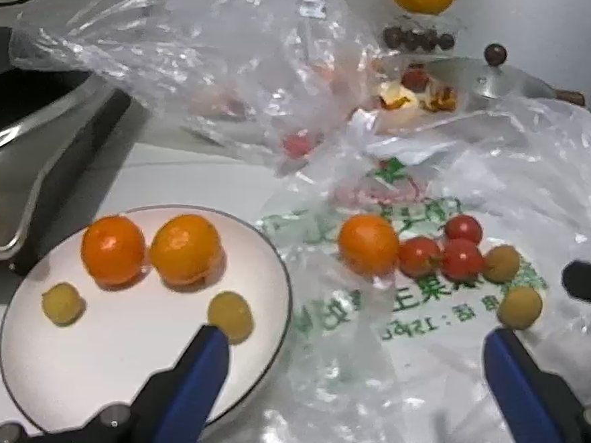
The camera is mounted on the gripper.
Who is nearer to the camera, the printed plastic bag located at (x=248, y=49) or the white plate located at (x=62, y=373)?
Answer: the white plate
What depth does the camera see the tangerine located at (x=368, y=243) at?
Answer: 249 millimetres
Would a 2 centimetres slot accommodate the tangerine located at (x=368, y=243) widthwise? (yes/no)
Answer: no
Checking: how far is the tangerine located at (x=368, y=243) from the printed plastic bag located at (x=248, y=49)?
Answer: 213 millimetres
